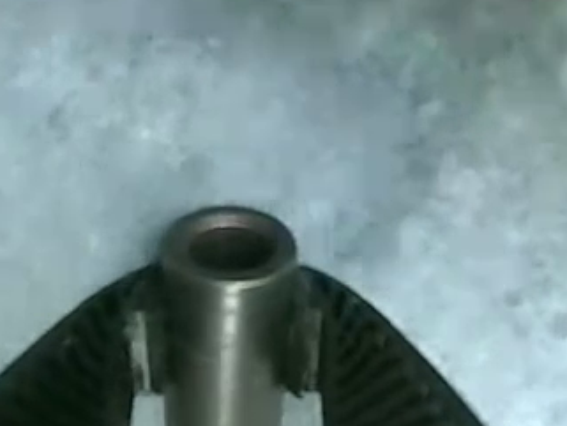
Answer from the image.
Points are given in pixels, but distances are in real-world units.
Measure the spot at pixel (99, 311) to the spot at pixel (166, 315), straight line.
0.4 in

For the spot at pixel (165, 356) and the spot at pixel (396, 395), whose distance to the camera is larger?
the spot at pixel (165, 356)

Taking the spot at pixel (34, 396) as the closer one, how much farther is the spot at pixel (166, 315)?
0.8 in

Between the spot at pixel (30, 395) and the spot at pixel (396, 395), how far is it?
1.7 in

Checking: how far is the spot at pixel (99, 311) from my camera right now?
4.5 in

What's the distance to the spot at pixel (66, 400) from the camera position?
3.8 in

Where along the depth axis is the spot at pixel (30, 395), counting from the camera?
3.8 in

